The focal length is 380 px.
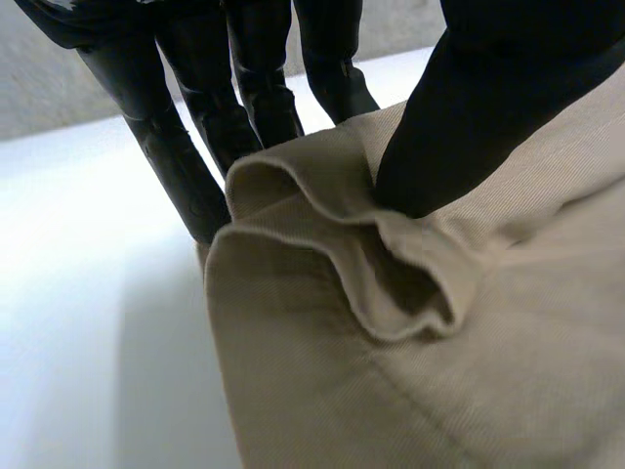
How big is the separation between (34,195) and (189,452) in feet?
0.960

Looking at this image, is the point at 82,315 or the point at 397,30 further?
the point at 397,30

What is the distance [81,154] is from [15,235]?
142 mm

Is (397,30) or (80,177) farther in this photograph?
(397,30)

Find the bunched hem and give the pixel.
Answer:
(391,371)

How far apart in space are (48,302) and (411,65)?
0.524 metres

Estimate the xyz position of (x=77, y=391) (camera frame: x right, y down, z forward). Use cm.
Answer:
(-13.3, 8.6, 21.3)

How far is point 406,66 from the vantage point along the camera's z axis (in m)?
0.548

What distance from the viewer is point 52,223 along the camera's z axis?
0.314m

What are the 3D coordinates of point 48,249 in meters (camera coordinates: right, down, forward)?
(-0.203, 0.009, 0.291)

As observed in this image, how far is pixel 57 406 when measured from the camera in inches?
8.17

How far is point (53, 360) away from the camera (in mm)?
226

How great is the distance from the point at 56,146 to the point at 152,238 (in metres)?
0.253

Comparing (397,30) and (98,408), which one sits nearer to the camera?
(98,408)

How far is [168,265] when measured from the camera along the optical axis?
0.908 ft

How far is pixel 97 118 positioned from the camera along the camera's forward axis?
50.9cm

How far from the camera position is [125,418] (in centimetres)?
20.3

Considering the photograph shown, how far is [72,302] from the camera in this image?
25.6cm
